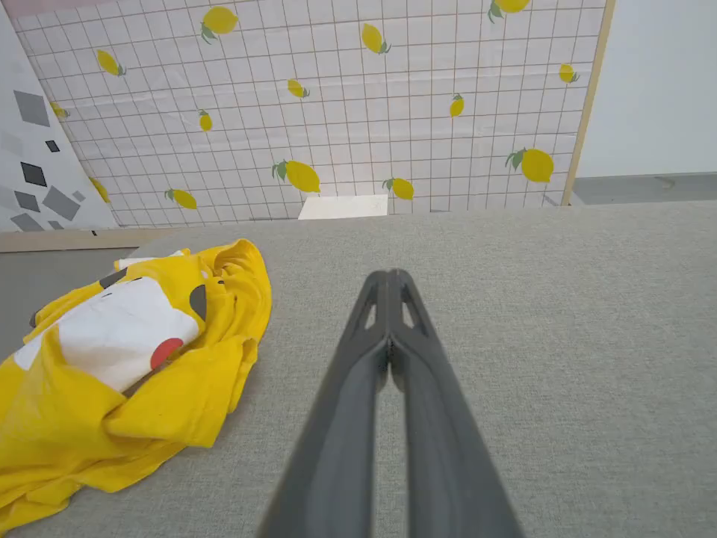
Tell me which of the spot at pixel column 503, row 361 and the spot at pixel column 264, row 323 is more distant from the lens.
The spot at pixel column 264, row 323

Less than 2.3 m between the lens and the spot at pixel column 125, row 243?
Yep

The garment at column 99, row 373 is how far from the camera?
0.209 m

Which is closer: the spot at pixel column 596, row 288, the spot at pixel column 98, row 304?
The spot at pixel column 98, row 304

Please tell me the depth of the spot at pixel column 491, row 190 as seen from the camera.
0.917 m

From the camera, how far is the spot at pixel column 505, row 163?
0.867 m

